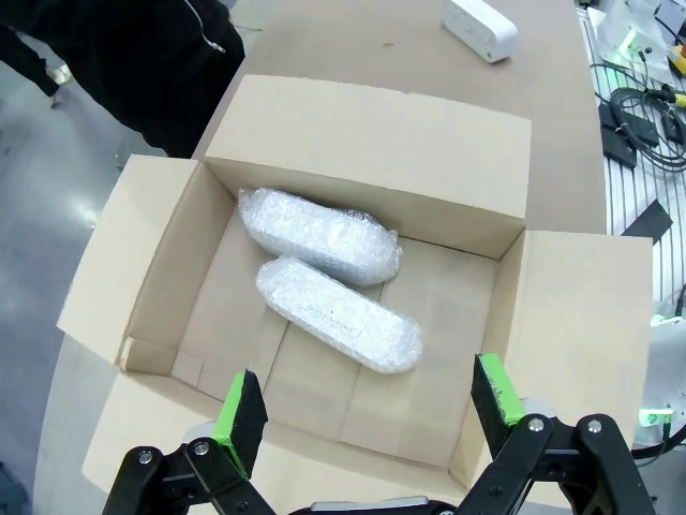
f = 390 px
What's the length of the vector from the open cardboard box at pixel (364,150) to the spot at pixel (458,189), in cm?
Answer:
10.0 cm.
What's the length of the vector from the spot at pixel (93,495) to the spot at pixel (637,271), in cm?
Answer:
188.2 cm.
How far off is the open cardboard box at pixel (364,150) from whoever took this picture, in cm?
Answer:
37.7 cm.
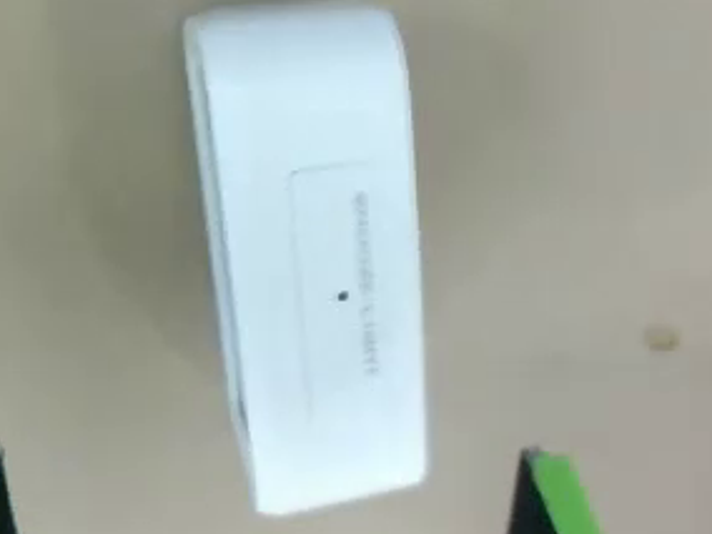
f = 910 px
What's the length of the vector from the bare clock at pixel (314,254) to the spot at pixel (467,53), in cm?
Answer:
10.2 cm.
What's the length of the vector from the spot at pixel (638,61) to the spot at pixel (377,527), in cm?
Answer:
19.2 cm.
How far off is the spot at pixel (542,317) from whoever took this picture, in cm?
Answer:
31.8 cm.
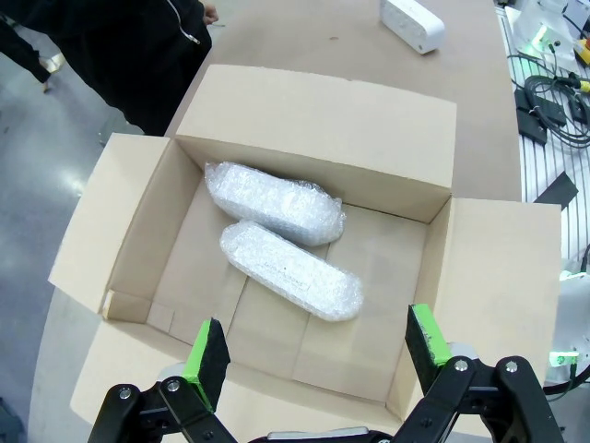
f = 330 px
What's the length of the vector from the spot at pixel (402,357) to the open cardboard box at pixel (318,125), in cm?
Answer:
29.7 cm.
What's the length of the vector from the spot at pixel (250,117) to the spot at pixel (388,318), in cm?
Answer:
30.4 cm.
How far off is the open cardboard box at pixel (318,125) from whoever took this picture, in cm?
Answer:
37.7 cm.
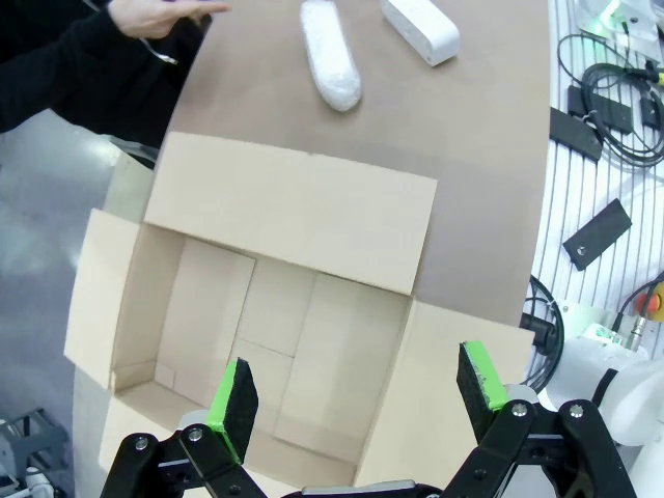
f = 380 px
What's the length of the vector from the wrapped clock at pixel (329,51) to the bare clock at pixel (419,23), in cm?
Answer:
13.2 cm.
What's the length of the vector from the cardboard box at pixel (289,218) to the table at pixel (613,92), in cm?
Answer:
69.8 cm.
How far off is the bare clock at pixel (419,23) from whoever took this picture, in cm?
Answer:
43.6 cm.
